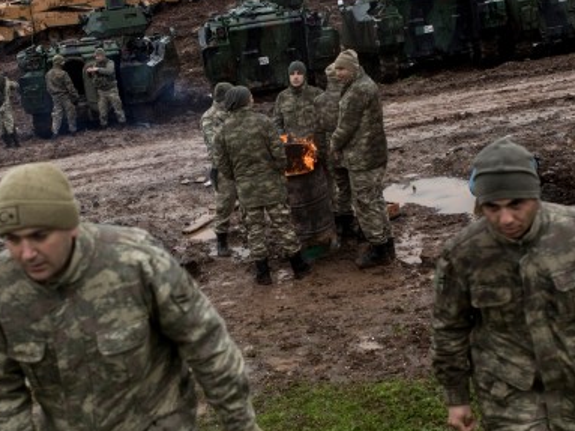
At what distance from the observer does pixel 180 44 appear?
30.7 meters

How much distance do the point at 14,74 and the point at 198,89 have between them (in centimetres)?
826

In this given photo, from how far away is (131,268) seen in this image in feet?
12.7

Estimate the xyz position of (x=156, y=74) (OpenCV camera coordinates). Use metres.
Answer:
(-2.43, -2.62, 22.03)

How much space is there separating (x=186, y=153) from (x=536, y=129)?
5.61 meters

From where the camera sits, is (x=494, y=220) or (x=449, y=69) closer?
(x=494, y=220)

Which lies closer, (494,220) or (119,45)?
(494,220)

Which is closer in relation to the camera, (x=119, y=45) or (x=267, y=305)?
(x=267, y=305)

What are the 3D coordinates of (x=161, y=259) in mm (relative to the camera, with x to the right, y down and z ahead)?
(-421, 146, 3947)

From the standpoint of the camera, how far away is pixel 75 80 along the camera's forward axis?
75.1 ft

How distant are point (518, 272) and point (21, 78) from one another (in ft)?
60.7

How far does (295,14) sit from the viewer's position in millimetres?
21484

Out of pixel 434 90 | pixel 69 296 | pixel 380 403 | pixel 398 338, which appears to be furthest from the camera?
pixel 434 90

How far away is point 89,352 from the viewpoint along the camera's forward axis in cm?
388

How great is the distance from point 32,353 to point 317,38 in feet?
58.8

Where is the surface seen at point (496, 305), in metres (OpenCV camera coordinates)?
(0.76, 0.33, 4.27)

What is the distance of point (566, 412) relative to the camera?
4.31 m

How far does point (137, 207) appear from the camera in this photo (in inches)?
562

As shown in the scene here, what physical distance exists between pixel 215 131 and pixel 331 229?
1.45 m

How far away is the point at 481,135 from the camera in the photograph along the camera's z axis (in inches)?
589

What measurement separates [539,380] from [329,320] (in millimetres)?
5241

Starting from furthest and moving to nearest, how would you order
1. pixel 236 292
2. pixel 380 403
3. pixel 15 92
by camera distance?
pixel 15 92
pixel 236 292
pixel 380 403

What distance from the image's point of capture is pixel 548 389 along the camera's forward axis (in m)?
4.29
